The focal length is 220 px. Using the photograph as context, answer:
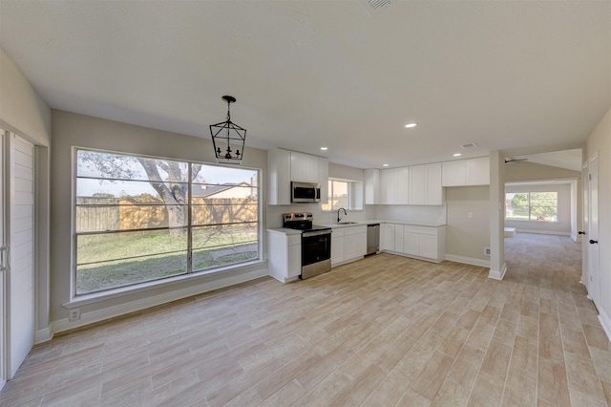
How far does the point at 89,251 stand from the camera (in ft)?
9.10

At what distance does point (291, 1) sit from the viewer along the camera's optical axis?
113 centimetres

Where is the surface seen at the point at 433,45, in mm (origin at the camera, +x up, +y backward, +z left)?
(1007, -1405, -818)

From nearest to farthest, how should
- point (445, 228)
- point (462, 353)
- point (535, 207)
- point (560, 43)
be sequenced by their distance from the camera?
1. point (560, 43)
2. point (462, 353)
3. point (445, 228)
4. point (535, 207)

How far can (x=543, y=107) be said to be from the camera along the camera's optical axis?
89.7 inches

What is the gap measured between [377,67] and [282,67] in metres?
0.71

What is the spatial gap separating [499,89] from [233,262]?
420cm

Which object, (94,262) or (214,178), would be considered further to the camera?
(214,178)

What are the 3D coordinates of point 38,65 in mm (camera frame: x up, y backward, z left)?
(1048, -1676, 2028)

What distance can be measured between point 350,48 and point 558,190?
13236mm

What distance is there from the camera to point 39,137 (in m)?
2.16

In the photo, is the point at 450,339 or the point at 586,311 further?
the point at 586,311

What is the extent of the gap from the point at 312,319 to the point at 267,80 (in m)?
2.64

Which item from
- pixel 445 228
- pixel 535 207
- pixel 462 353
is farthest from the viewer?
pixel 535 207

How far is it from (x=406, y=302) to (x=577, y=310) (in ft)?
7.04

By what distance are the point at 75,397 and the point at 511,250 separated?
30.3 feet

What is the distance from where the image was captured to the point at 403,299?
3256mm

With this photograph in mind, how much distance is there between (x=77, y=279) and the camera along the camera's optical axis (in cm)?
271

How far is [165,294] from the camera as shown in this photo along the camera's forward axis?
3.19 m

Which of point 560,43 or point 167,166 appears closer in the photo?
point 560,43

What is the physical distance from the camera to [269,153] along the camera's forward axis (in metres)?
4.28

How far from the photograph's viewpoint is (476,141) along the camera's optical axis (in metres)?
3.55

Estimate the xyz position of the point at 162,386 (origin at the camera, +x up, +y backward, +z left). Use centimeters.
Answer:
(-146, -175, 114)
